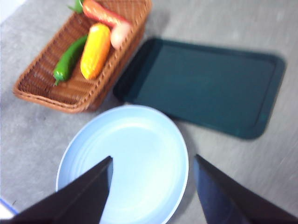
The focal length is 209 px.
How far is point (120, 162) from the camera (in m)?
0.33
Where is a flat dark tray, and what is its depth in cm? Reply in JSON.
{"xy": [205, 84], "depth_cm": 35.7}
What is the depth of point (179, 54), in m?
0.41
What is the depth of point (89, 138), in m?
0.35
